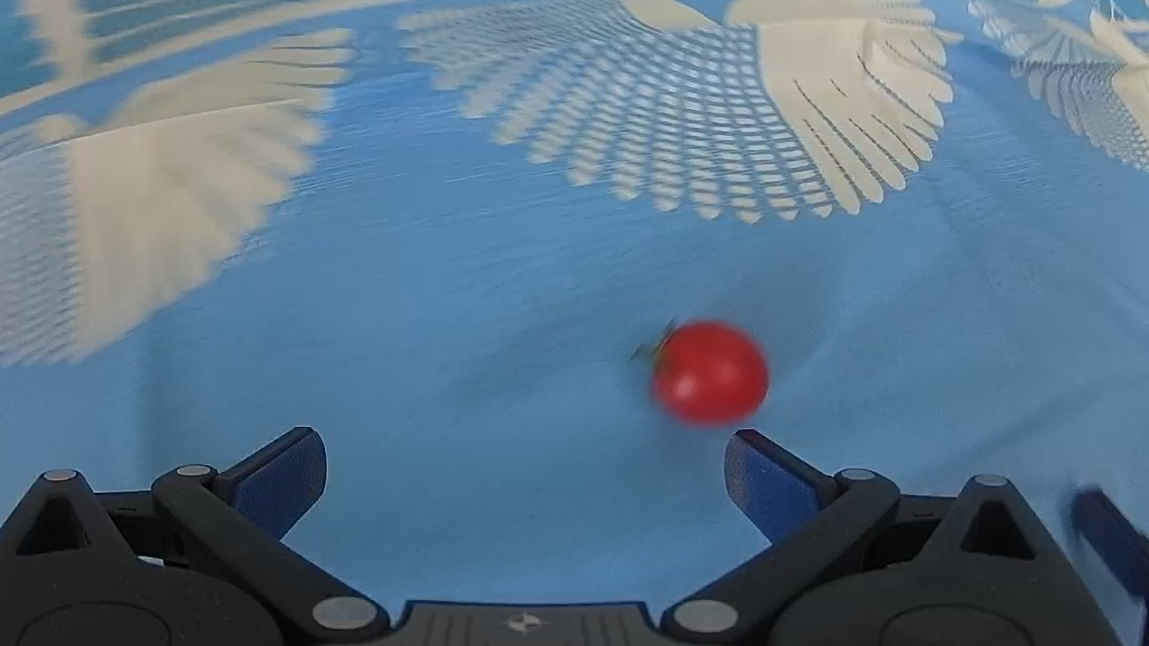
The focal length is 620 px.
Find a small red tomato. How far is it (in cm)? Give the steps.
Position in the image: (709, 373)
Edges: (710, 321), (710, 424)
Span in pixels = 424 - 321 = 103 px
Physical span ≈ 2.9 cm
Depth = focal length × physical span / span in pixels = 620 × 2.9 / 103 = 17.5 cm
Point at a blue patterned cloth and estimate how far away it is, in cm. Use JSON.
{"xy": [355, 86], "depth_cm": 23.4}
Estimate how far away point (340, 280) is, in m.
0.198
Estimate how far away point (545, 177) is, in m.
0.215
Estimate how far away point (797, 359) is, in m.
0.182
